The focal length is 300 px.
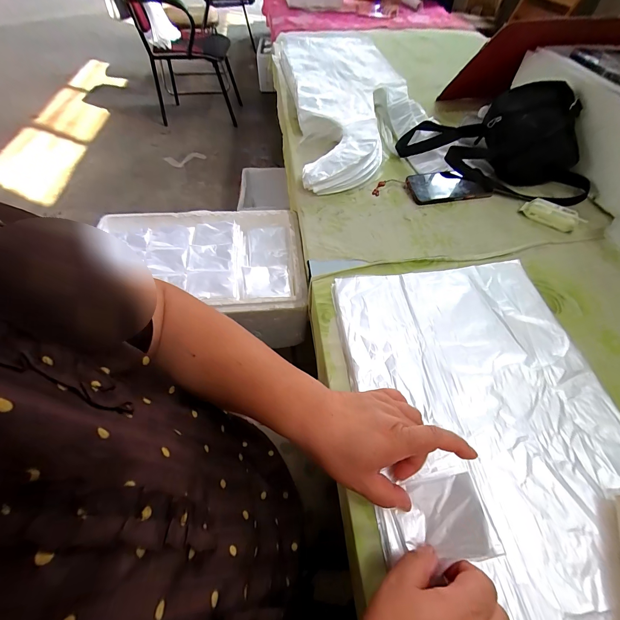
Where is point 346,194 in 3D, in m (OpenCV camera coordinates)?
(0.076, -0.238, 0.610)

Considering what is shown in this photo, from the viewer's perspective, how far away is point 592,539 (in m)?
0.284

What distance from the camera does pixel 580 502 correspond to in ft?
0.994

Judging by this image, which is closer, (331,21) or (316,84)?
(316,84)

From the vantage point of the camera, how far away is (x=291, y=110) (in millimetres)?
877

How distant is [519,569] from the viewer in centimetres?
27.1

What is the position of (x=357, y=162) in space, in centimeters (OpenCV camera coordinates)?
(9.6, -29.9, 60.3)

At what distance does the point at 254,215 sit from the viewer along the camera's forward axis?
654 millimetres

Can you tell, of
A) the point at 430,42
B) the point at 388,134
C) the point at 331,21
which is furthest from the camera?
the point at 331,21

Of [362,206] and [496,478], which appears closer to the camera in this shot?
[496,478]

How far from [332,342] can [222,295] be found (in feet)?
0.735

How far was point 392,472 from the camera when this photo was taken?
1.025ft

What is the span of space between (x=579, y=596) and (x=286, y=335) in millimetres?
483

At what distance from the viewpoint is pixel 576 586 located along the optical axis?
0.265m

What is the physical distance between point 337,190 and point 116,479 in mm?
577

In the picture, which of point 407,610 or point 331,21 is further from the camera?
point 331,21

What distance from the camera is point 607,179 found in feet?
1.824

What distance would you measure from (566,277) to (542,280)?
0.038 meters

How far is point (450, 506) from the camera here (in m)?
0.285

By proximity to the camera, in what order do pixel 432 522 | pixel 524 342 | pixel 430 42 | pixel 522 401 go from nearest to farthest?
pixel 432 522
pixel 522 401
pixel 524 342
pixel 430 42

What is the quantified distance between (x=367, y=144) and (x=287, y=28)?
4.350 feet

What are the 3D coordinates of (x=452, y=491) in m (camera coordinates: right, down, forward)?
(0.139, 0.176, 0.289)

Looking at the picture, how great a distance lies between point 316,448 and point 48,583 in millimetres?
191
